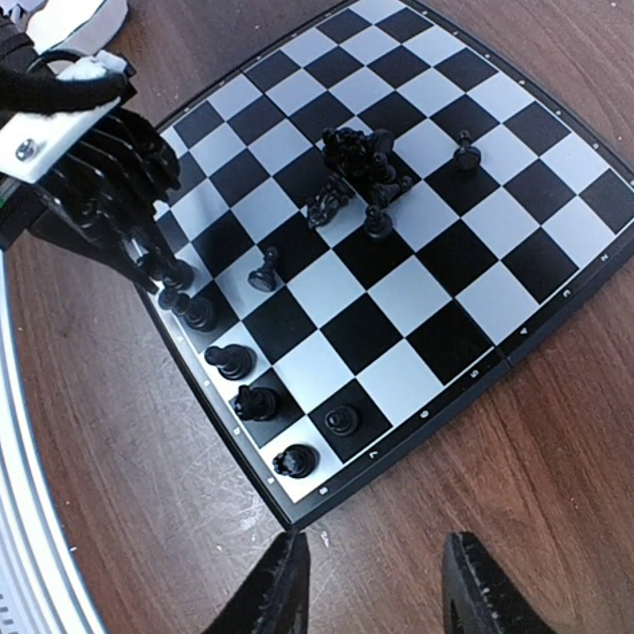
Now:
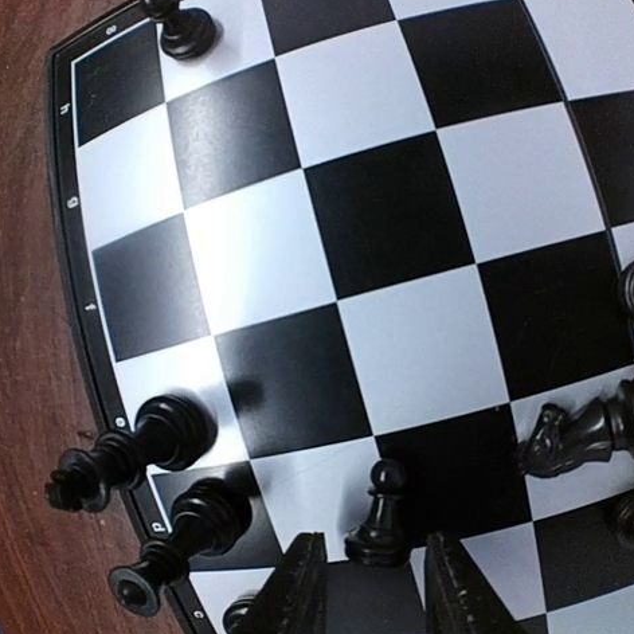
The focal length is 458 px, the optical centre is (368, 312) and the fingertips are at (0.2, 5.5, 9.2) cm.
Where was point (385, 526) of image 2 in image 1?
[266, 270]
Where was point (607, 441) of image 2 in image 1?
[336, 199]
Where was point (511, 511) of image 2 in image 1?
[319, 247]
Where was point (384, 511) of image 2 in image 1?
[265, 265]
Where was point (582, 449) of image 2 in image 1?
[329, 206]
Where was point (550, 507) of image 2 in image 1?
[335, 239]
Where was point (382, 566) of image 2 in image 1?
[262, 284]
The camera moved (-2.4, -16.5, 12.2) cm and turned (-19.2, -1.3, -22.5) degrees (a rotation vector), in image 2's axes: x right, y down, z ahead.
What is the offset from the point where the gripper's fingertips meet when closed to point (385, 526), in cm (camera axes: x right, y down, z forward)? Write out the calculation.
Match in image 1: (266, 270)
Lens distortion: large, but it has little effect on this depth
Corrected for the turn = (266, 270) rotated by (19.2, 1.3, 22.5) degrees = (325, 69)
Disparity in y = 69 − 526 = -457 px
Pixels from centre = 69 − 312 = -243 px
Depth = (focal length × move down − pixels from centre × move ahead) / disparity = (458 × (-16.5) − (-243) × 12.2) / (-457) = (-7557 − (-2964.6)) / (-457) = -4592.4 / (-457) = 10.0 cm
Right of the camera ≈ 0.4 cm
Down from the camera ≈ 5.0 cm
Offset = (right, down, depth) − fingertips = (0.4, 5.0, 10.0) − (0.2, 5.5, 9.2) = (0.2, -0.5, 0.8) cm
Between the fingers? maybe
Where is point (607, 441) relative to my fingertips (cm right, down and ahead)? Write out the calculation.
Match in image 1: (336, 199)
Lens distortion: large, but it has little effect on this depth
Corrected for the turn = (336, 199) rotated by (19.2, 1.3, 22.5) degrees = (428, 16)
Disparity in y = 16 − 441 = -425 px
Pixels from centre = 16 − 312 = -296 px
Depth = (focal length × move down − pixels from centre × move ahead) / disparity = (458 × (-16.5) − (-296) × 12.2) / (-425) = (-7557 − (-3611.2)) / (-425) = -3945.8 / (-425) = 9.3 cm
Right of the camera ≈ 5.5 cm
Down from the camera ≈ 3.0 cm
Offset = (right, down, depth) − fingertips = (5.5, 3.0, 9.3) − (0.2, 5.5, 9.2) = (5.3, -2.5, 0.1) cm
Between the fingers? no
